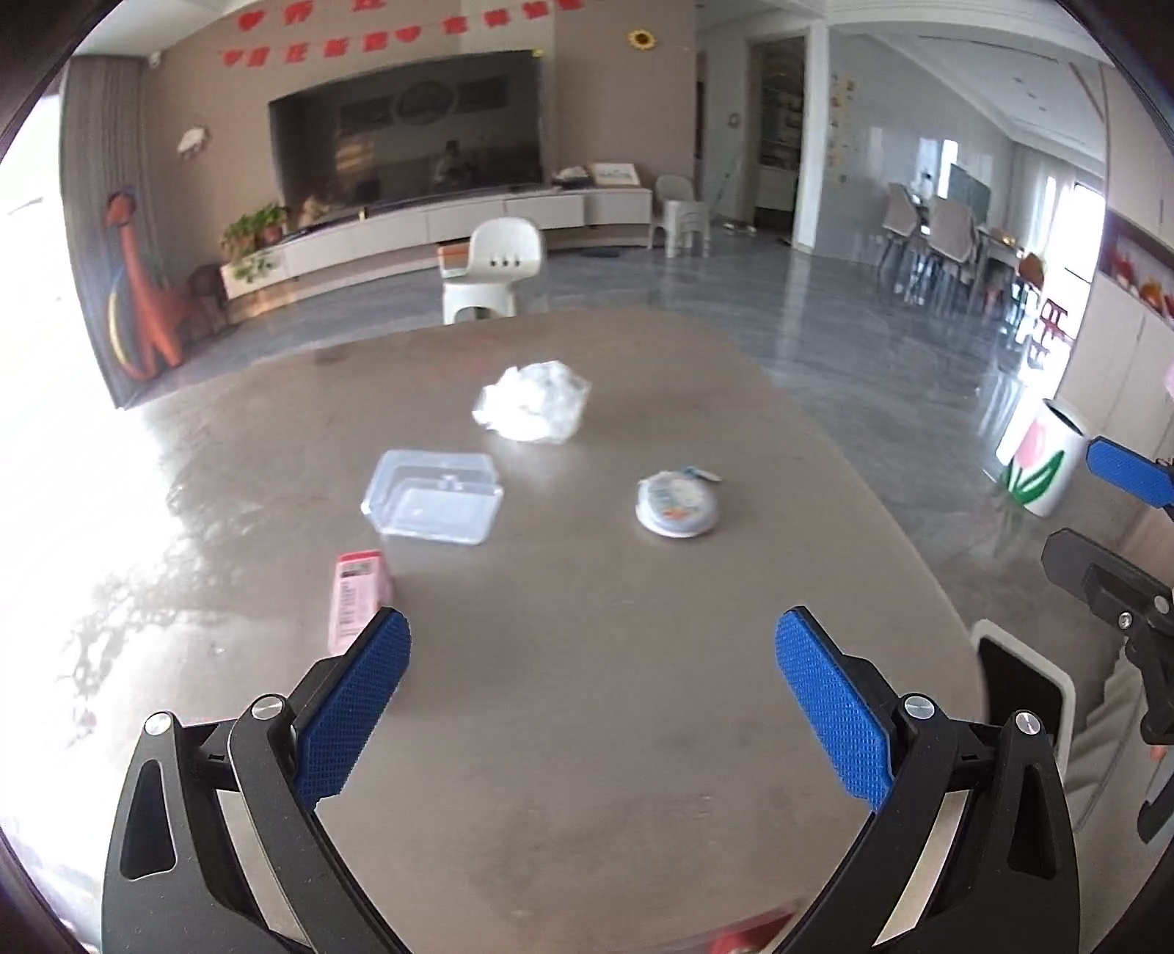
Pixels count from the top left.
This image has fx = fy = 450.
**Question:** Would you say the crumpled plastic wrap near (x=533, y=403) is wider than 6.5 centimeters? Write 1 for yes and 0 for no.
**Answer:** 1

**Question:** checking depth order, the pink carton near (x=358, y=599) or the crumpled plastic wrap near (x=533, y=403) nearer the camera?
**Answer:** the pink carton

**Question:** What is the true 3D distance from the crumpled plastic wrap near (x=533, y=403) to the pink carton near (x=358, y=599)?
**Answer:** 19.7 centimeters

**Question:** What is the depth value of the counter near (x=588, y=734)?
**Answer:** 19.6 centimeters

